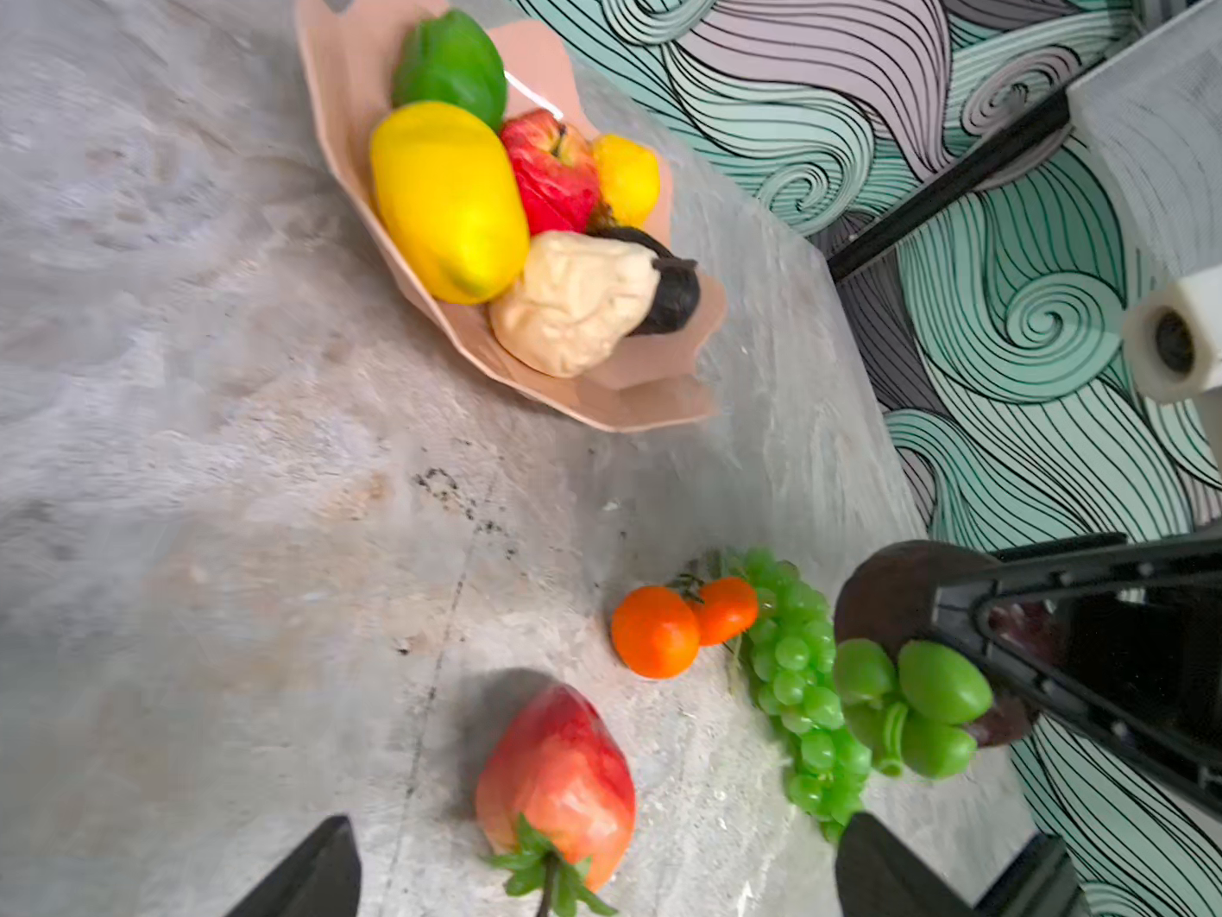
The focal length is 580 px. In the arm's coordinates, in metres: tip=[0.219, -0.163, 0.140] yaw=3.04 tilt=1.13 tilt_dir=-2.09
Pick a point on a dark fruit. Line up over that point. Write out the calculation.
Dark fruit: at (676, 301)
Going straight down, the gripper lands at: (310, 852)
Gap right in the image ≈ 0.113 m
Gap up in the image ≈ 0.245 m
Image right, in the arm's axes = (cos(yaw), sin(yaw)) = (cos(3.04), sin(3.04)) = (-0.995, 0.101)
Image up, in the arm's axes = (-sin(yaw), cos(yaw)) = (-0.101, -0.995)
Move = gap right * image right + gap up * image up = 0.113 * (-0.995, 0.101) + 0.245 * (-0.101, -0.995) = (-0.137, -0.232) m
Goal = tip + move = (0.219, -0.163) + (-0.137, -0.232) = (0.082, -0.395) m
Distance to move = sqrt((-0.137)^2 + (-0.232)^2) = 0.269 m
Already lined up (within 0.02 m)? 0.269 >= 0.02, so no
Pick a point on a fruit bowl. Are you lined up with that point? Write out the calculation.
Fruit bowl: at (641, 391)
Going straight down, the gripper lands at: (310, 852)
Gap right in the image ≈ 0.119 m
Gap up in the image ≈ 0.211 m
Image right, in the arm's axes = (cos(yaw), sin(yaw)) = (cos(3.04), sin(3.04)) = (-0.995, 0.101)
Image up, in the arm's axes = (-sin(yaw), cos(yaw)) = (-0.101, -0.995)
Move = gap right * image right + gap up * image up = 0.119 * (-0.995, 0.101) + 0.211 * (-0.101, -0.995) = (-0.140, -0.198) m
Goal = tip + move = (0.219, -0.163) + (-0.140, -0.198) = (0.079, -0.361) m
Distance to move = sqrt((-0.140)^2 + (-0.198)^2) = 0.242 m
Lined up (within 0.02 m)? 0.242 >= 0.02, so no
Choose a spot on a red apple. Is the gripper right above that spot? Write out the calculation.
Red apple: at (550, 154)
Going straight down, the gripper lands at: (310, 852)
Gap right in the image ≈ 0.029 m
Gap up in the image ≈ 0.287 m
Image right, in the arm's axes = (cos(yaw), sin(yaw)) = (cos(3.04), sin(3.04)) = (-0.995, 0.101)
Image up, in the arm's axes = (-sin(yaw), cos(yaw)) = (-0.101, -0.995)
Move = gap right * image right + gap up * image up = 0.029 * (-0.995, 0.101) + 0.287 * (-0.101, -0.995) = (-0.058, -0.283) m
Goal = tip + move = (0.219, -0.163) + (-0.058, -0.283) = (0.161, -0.446) m
Distance to move = sqrt((-0.058)^2 + (-0.283)^2) = 0.289 m
Lined up (within 0.02 m)? 0.289 >= 0.02, so no
